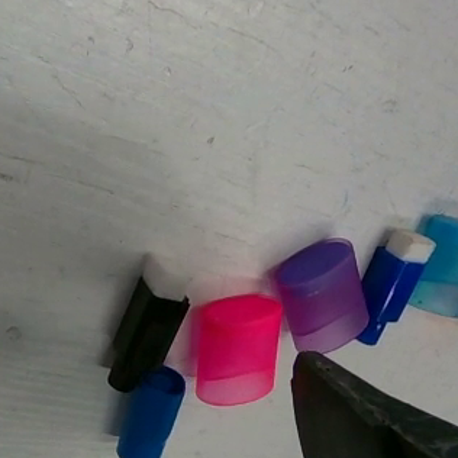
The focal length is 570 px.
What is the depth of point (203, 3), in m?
0.129
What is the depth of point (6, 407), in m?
0.167
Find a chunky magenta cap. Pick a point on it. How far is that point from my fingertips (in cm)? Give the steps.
Where the fingertips would meet: at (133, 362), depth ≈ 14.9 cm
Chunky magenta cap: at (236, 350), depth ≈ 16.9 cm
Forward = object depth - fingertip depth = 16.9 - 14.9 = 2.0 cm
Right of the fingertips ≈ 3.0 cm
Down from the fingertips ≈ -0.1 cm
Straight-line distance = sqrt(forward^2 + right^2 + down^2) = sqrt(2.0^2 + 3.0^2 + (-0.1)^2) = 3.6 cm
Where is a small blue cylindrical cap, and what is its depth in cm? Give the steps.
Position in the image: (148, 415)
Edges: (124, 408), (172, 424)
Size in the image = sqrt((172 - 124)^2 + (424 - 408)^2) = 51 px
Actual size ≈ 1.6 cm
Depth = focal length * actual size / size in the image = 570 * 1.6 / 51 = 17.9 cm
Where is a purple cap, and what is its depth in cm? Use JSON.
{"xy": [325, 294], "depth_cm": 16.9}
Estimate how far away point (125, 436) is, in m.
0.178
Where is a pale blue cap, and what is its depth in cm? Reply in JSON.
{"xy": [455, 265], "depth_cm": 18.8}
